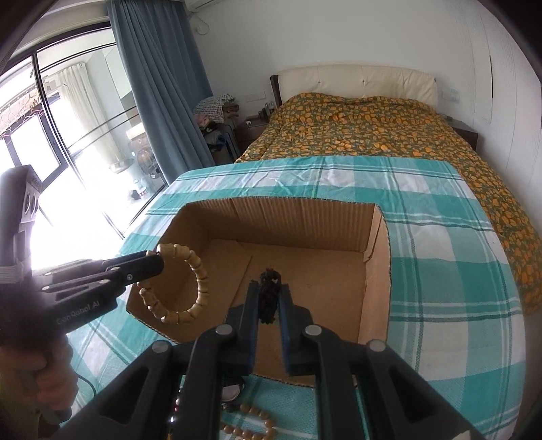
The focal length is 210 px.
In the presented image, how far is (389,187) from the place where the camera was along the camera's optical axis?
376 mm

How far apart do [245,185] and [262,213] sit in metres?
0.233

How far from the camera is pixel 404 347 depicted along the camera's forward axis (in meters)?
0.177

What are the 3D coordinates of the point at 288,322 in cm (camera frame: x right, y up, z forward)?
(0.9, -3.8, 8.4)

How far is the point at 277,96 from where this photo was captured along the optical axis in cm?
189.1

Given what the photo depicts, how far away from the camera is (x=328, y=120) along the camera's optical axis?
151.6 centimetres

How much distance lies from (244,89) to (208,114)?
0.560 metres

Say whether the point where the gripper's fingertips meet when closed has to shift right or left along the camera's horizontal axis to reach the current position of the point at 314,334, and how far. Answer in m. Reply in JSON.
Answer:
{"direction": "right", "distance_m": 0.017}

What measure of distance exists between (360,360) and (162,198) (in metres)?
0.671

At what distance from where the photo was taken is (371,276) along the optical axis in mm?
236

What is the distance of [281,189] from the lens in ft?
1.484

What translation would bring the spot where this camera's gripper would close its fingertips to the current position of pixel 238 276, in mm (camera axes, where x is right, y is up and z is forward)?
(-45, -28, 181)

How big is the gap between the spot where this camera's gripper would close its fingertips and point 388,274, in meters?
0.112

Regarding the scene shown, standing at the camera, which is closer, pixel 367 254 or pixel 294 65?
pixel 367 254

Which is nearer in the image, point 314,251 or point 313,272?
point 313,272

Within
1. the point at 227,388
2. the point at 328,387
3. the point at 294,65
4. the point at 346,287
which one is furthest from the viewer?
the point at 294,65

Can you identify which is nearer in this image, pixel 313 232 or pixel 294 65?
pixel 313 232

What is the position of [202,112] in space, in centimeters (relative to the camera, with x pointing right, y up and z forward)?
(-70.6, 133.1, 190.9)

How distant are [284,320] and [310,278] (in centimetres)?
20.0

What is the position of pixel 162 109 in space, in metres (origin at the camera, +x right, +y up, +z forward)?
(-0.866, 1.031, 1.327)

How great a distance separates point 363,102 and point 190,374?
82.09 inches

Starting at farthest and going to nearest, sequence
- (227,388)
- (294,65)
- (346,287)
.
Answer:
(294,65) → (346,287) → (227,388)

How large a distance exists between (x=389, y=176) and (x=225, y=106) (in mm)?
2160

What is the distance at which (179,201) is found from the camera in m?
0.548

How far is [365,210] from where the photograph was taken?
230 mm

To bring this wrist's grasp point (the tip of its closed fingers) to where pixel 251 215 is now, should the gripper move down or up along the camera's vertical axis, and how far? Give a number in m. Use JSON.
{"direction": "up", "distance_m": 0.064}

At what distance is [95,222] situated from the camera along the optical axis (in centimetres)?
186.1
